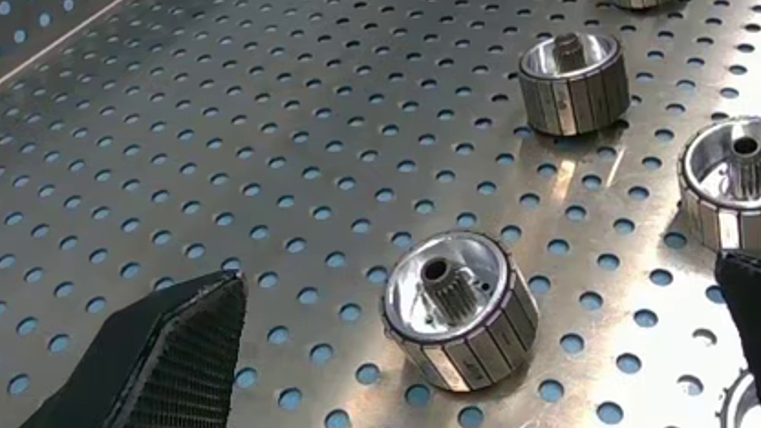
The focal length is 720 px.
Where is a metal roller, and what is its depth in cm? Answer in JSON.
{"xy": [458, 304], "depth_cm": 19.5}
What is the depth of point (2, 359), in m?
0.245
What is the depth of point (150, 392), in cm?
7.2
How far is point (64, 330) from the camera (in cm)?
25.1
